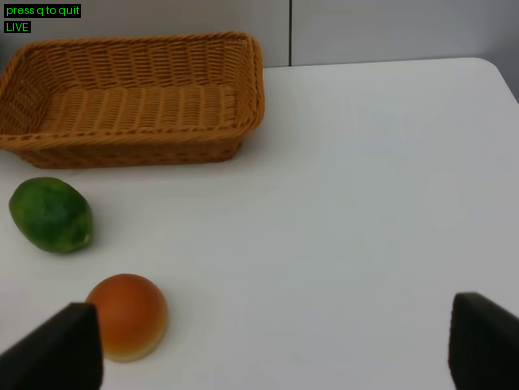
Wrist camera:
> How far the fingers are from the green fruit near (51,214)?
37 cm
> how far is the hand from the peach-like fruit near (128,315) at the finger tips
28 cm
